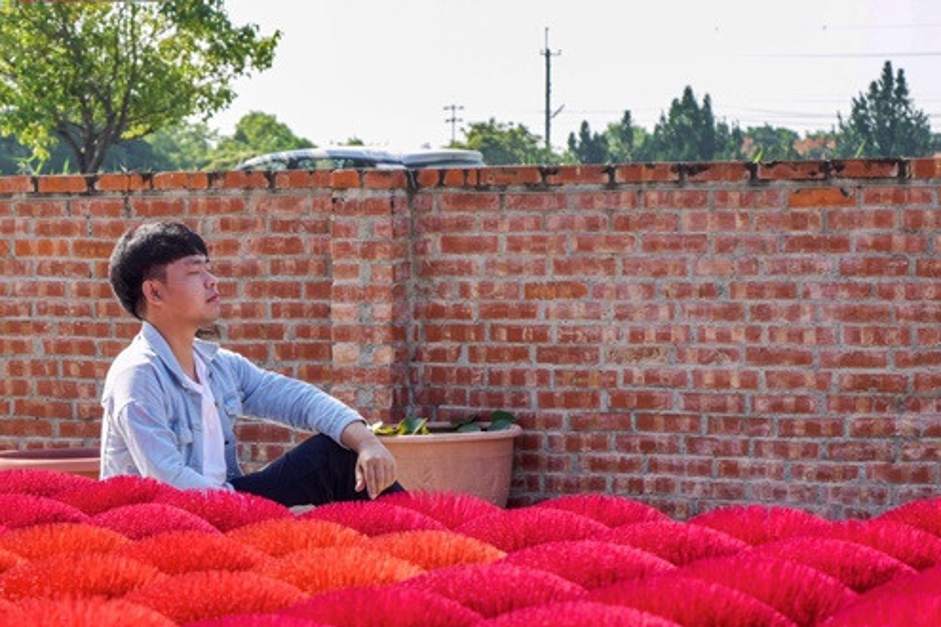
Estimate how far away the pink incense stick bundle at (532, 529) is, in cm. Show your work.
Endpoints: (458, 529), (607, 532)
Physical span ≈ 34.6 cm
Span in pixels = √((607 - 458)² + (532 - 529)²) = 149 px
Focal length ≈ 3110 px
Depth = focal length × physical span / span in pixels = 3110 × 34.6 / 149 = 722.2 cm
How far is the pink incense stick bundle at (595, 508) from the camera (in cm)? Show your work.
Endpoints: (555, 497), (665, 519)
Physical span ≈ 28.3 cm
Span in pixels = √((665 - 555)² + (519 - 497)²) = 112 px
Depth = focal length × physical span / span in pixels = 3110 × 28.3 / 112 = 785.8 cm
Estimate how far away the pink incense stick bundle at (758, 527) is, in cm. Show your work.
Endpoints: (691, 519), (826, 519)
Physical span ≈ 32.2 cm
Span in pixels = 826 - 691 = 135 px
Depth = focal length × physical span / span in pixels = 3110 × 32.2 / 135 = 741.8 cm
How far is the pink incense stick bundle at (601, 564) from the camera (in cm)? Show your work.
Endpoints: (515, 564), (673, 565)
Physical span ≈ 31.7 cm
Span in pixels = √((673 - 515)² + (565 - 564)²) = 158 px
Depth = focal length × physical span / span in pixels = 3110 × 31.7 / 158 = 624.0 cm
